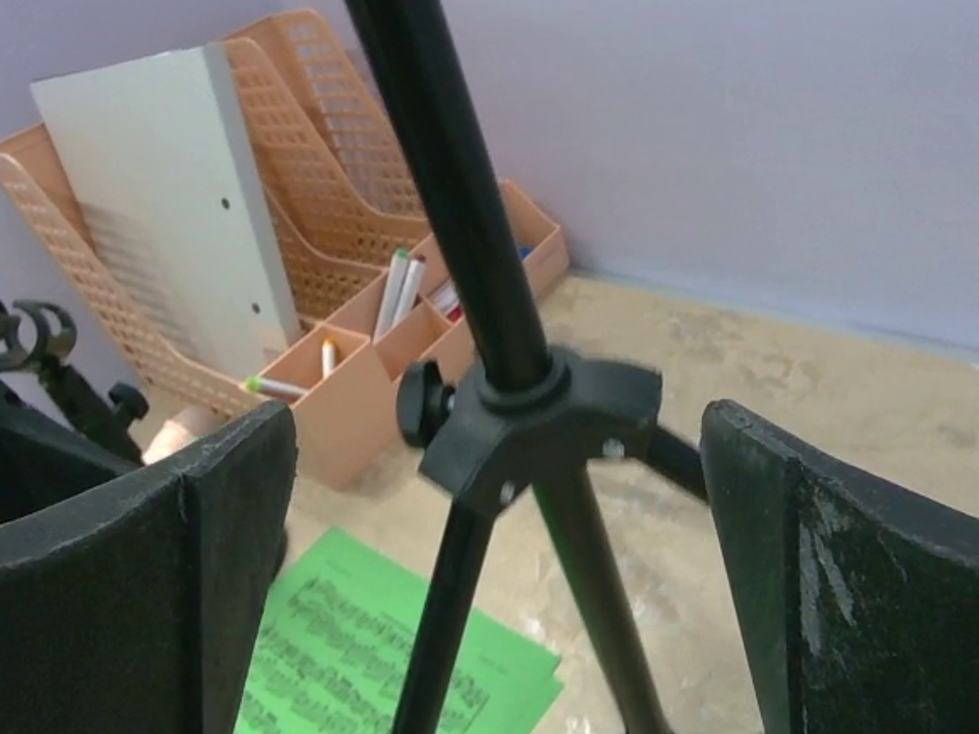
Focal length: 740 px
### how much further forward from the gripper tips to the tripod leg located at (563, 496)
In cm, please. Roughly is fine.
The tripod leg located at (563, 496): 2 centimeters.

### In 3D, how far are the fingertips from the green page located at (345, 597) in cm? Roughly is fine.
roughly 38 centimeters

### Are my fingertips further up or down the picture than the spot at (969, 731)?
The fingertips are further up in the picture.

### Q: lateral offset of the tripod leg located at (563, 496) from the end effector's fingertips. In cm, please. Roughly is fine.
Just about 2 centimeters to the right.

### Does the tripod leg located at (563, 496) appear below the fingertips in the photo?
Yes.

